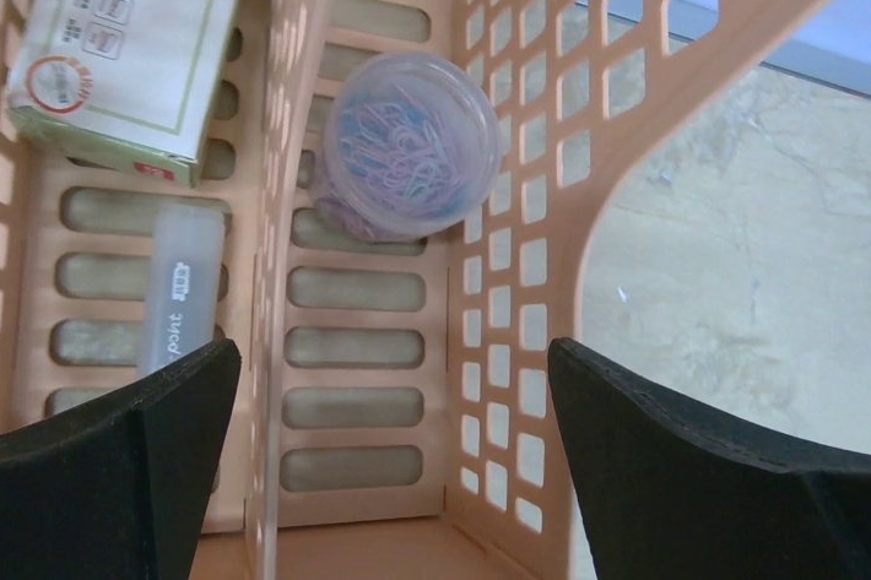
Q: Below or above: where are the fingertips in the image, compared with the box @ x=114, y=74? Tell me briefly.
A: In the image, the fingertips are below the box @ x=114, y=74.
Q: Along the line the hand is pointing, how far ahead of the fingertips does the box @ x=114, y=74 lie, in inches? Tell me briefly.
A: 3.2 inches ahead.
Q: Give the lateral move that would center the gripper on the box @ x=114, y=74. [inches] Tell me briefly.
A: Just about 3.5 inches to the left.
